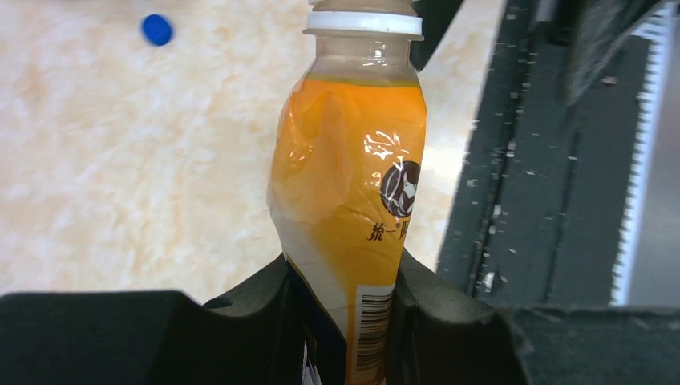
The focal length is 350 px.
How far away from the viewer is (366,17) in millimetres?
79

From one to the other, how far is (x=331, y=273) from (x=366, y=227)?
0.051 feet

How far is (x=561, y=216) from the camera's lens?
0.32 meters

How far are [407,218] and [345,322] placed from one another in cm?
3.1

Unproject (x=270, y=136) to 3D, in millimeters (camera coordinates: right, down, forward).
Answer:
(-75, -56, 345)

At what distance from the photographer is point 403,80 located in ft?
0.28

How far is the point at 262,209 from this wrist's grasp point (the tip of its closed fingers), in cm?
20.0

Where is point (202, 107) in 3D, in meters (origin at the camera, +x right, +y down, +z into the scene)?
(-0.146, -0.087, 0.352)

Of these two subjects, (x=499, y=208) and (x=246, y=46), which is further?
(x=246, y=46)

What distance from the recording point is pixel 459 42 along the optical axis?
0.36 meters

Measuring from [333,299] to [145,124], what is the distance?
13.55 inches

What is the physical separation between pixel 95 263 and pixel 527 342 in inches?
15.47

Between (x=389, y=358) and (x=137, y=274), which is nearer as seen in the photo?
(x=389, y=358)

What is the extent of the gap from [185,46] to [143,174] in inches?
5.62

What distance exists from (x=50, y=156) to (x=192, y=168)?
14.7 centimetres

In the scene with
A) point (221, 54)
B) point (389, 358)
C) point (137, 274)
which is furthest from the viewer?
point (221, 54)

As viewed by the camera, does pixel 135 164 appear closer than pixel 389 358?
No

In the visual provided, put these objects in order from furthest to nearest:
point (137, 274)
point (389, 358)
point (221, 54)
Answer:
1. point (221, 54)
2. point (137, 274)
3. point (389, 358)

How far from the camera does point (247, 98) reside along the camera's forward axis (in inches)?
13.88

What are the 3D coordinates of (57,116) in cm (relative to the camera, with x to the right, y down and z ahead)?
(-29.8, -7.9, 35.4)

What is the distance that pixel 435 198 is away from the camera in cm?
33.2

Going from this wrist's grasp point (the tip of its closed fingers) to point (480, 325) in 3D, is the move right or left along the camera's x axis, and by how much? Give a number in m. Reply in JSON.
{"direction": "right", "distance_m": 0.016}

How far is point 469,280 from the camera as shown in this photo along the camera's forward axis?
1.045 feet

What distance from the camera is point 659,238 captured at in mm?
316

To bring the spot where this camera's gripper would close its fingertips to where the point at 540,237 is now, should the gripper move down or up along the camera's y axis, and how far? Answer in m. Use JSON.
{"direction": "down", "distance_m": 0.022}

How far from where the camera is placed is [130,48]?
366 mm

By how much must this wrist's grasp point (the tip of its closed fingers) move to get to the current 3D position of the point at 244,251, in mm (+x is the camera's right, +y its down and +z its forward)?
(-95, 36, 177)
